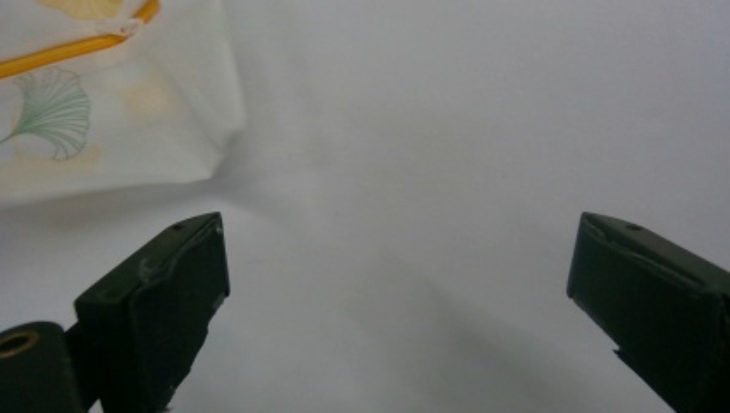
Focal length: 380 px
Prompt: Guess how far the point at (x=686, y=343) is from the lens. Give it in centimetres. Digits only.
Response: 6.4

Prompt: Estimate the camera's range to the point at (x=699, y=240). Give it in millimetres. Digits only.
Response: 152

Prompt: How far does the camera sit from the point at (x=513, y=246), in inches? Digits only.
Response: 6.0

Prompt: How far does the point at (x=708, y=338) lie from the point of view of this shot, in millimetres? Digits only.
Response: 61

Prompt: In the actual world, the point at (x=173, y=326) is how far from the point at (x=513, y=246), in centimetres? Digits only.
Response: 12.7

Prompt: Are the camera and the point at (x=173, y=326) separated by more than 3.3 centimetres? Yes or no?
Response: yes

